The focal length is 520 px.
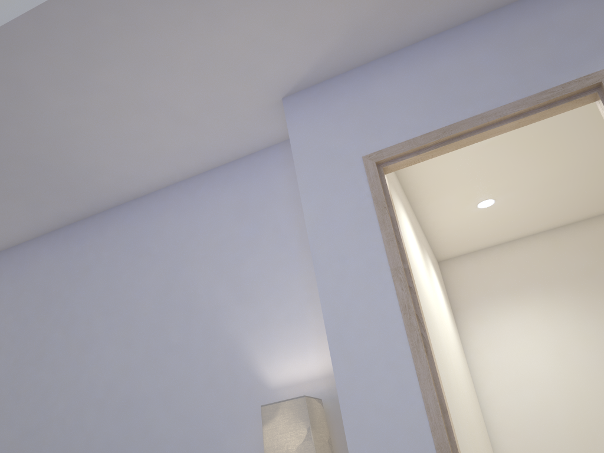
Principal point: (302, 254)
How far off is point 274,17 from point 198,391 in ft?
5.39

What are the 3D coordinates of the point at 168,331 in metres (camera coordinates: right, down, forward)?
(-0.66, 0.38, 2.59)

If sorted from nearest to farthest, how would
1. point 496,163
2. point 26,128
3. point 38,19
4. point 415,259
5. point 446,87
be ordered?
1. point 38,19
2. point 446,87
3. point 26,128
4. point 415,259
5. point 496,163

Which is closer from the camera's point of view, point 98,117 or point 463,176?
point 98,117

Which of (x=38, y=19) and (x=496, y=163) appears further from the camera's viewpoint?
(x=496, y=163)

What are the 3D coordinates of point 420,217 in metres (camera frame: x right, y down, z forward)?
(0.87, -0.27, 3.81)

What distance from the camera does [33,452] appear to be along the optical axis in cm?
267

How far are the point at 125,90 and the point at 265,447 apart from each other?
1.55m

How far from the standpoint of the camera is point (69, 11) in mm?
1814

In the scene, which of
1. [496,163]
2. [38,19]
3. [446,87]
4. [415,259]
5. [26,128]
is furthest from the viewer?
[496,163]

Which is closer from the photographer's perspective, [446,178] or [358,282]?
[358,282]

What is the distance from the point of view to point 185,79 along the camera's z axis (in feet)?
7.20

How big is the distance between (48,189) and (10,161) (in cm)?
28

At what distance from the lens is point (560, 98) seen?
1.92 m

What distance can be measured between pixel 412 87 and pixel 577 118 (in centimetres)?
136

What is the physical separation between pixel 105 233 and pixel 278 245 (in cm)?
111

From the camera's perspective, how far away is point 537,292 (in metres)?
4.35

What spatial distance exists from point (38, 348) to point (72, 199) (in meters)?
0.85

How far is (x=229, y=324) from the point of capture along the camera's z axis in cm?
248

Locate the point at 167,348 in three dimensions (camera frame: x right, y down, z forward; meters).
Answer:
(-0.66, 0.46, 2.56)

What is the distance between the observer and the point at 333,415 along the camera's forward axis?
2152 millimetres

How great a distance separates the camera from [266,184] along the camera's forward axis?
2.65 meters

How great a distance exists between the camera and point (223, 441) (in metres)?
2.30
